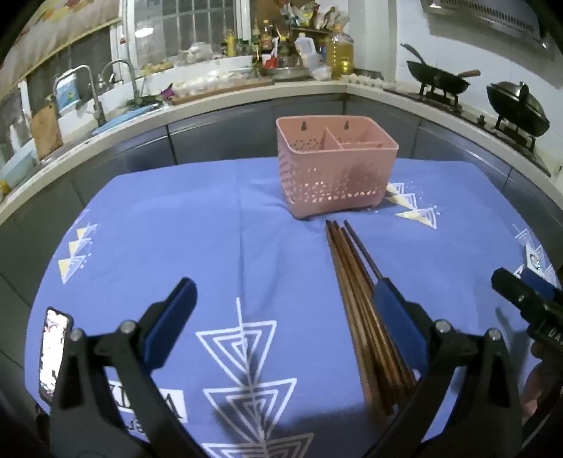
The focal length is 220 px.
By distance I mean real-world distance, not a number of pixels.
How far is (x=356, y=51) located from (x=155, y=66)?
44.56 inches

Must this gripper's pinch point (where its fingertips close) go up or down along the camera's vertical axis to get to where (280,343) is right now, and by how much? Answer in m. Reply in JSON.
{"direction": "down", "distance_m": 0.080}

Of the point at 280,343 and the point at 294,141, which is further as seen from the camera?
the point at 294,141

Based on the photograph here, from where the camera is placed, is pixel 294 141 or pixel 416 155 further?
pixel 416 155

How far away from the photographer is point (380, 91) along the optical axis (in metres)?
0.69

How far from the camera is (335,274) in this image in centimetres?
24.0

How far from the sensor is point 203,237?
28.1 cm

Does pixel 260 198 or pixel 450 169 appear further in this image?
pixel 450 169

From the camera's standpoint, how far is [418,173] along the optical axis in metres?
0.42

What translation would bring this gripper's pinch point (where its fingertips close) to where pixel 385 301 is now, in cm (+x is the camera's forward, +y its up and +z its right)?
(-3.7, -0.3, 4.9)

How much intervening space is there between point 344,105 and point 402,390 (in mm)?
1016

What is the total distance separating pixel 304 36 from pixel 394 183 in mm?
1051

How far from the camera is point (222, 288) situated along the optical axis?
8.87 inches

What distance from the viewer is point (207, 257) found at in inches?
10.11

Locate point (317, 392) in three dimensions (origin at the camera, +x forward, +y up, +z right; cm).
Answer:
(15.0, -15.1, 2.9)

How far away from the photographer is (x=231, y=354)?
17.4cm

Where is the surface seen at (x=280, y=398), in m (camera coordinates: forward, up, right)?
(0.146, -0.155, -0.004)

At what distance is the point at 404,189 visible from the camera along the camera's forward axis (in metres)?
0.37

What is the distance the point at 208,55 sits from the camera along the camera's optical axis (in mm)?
849

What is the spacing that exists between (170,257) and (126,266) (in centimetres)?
7.4

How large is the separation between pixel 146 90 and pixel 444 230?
126.0 cm

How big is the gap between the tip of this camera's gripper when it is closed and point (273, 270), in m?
0.12

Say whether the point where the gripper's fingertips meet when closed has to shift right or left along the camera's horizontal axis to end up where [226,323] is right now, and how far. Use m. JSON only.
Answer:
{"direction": "left", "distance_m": 0.059}

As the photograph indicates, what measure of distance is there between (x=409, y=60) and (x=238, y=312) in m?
1.44

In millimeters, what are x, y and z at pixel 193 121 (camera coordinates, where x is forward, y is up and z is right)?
(585, 320, -289)

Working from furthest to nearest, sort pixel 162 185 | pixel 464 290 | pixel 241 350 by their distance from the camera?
1. pixel 162 185
2. pixel 464 290
3. pixel 241 350

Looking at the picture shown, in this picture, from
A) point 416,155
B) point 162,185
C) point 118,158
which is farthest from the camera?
point 416,155
